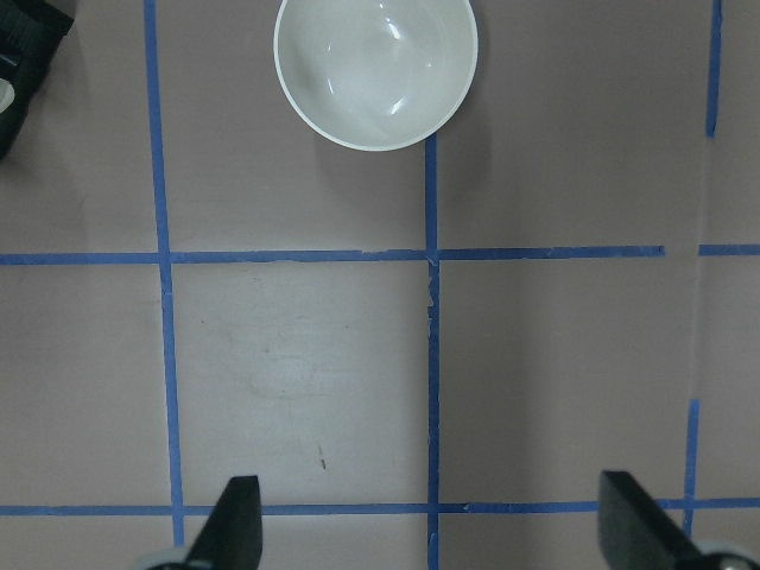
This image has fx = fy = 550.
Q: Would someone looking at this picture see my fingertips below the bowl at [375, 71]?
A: Yes.
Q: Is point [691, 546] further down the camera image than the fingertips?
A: Yes.
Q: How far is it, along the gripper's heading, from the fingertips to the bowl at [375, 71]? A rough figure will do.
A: Looks like 34 cm.
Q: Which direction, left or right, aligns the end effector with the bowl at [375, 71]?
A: Should be left.
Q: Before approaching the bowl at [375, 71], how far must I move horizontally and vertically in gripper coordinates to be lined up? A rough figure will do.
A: Go 2 cm to the left and 21 cm up.
